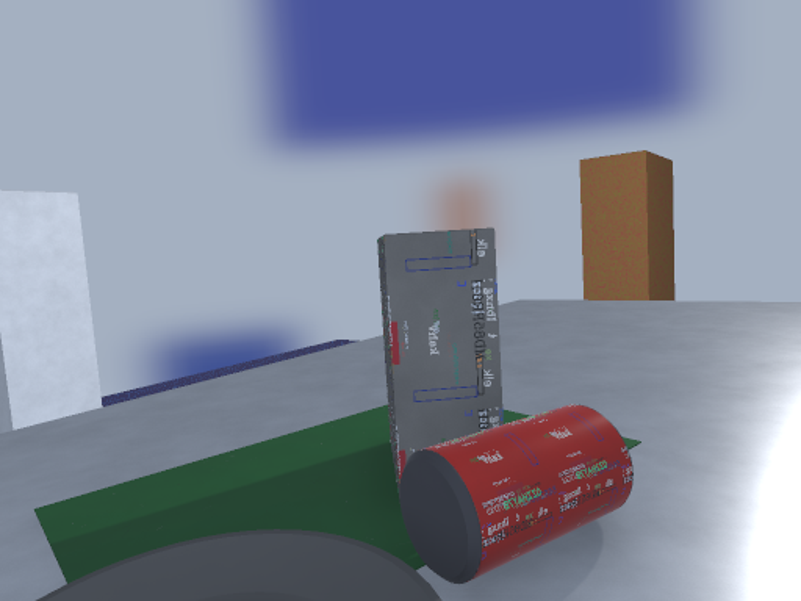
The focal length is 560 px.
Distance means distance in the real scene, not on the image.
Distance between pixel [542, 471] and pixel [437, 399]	3 inches
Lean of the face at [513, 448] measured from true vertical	63 degrees
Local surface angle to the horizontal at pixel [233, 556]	34 degrees
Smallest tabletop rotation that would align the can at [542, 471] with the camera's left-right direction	33 degrees
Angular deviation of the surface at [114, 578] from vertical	53 degrees
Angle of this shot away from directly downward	85 degrees
